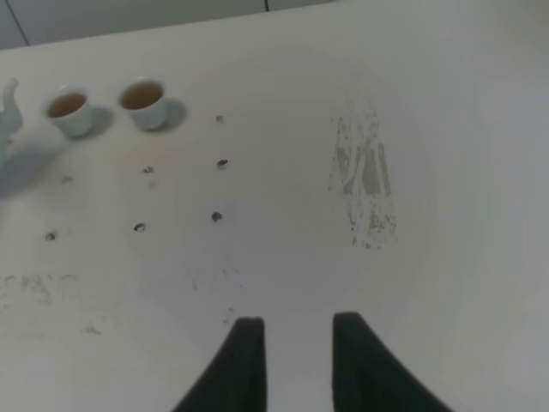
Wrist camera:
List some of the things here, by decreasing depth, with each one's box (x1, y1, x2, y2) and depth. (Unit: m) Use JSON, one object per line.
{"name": "white cup", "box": [43, 85, 93, 137], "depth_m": 0.578}
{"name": "white teapot", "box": [0, 79, 22, 166], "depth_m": 0.572}
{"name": "white cup", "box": [118, 76, 167, 130], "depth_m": 0.566}

